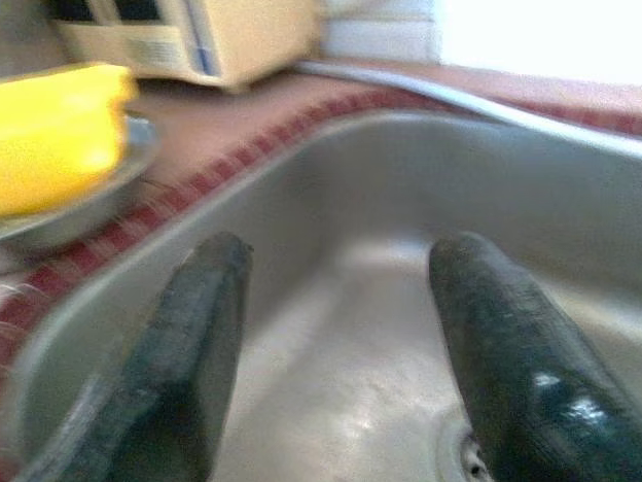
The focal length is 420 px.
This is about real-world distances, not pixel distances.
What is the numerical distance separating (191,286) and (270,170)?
0.230 metres

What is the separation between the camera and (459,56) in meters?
0.365

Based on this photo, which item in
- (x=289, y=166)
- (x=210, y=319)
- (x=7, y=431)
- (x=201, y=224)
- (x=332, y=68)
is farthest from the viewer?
(x=332, y=68)

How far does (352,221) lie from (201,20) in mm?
199

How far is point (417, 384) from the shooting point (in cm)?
30.4

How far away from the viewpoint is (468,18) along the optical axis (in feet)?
1.128

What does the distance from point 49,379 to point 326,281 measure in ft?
0.760

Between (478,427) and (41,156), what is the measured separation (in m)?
0.216

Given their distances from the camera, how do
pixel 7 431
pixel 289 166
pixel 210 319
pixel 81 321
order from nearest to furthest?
1. pixel 210 319
2. pixel 7 431
3. pixel 81 321
4. pixel 289 166

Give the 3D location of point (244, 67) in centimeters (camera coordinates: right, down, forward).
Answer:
(-6.2, -14.0, 32.6)

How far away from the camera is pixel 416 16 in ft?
1.204

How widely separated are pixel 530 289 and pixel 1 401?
0.192 m

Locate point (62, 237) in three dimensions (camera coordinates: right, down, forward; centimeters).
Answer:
(-12.3, -0.2, 19.2)

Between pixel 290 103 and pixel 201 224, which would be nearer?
pixel 201 224

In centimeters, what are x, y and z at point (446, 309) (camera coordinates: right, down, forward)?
(2.5, 1.4, 8.2)

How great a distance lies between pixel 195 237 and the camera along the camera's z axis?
0.838 ft

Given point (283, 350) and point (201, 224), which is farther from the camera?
point (283, 350)

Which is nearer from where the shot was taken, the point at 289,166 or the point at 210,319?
the point at 210,319

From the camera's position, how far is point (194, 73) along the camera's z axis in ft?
1.073

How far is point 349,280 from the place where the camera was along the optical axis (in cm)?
38.0

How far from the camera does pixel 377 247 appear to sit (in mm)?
383

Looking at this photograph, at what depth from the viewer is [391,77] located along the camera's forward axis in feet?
1.108

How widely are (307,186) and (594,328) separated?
245 millimetres
